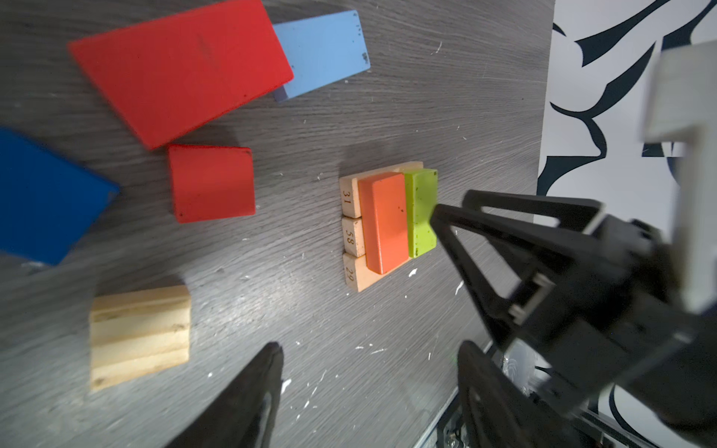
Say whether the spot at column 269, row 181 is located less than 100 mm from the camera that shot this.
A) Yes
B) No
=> B
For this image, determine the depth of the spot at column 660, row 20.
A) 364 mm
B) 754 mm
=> A
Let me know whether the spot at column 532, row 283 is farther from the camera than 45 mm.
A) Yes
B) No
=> A
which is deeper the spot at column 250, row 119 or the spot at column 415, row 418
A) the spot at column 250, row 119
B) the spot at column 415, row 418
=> B
